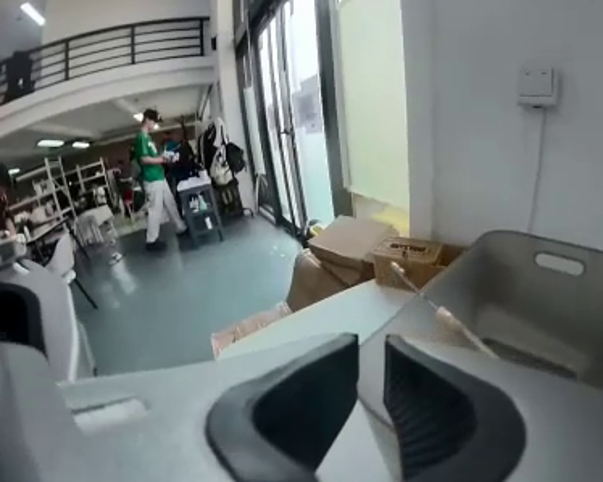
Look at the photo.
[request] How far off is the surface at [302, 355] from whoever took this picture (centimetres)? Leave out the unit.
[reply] 8.9
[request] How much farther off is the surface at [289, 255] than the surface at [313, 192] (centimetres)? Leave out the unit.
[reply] 42.4
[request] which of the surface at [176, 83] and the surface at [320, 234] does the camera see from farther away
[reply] surface at [176, 83]
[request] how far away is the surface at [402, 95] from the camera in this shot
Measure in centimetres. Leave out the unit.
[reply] 97.0
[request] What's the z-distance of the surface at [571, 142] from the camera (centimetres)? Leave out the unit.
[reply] 26.7
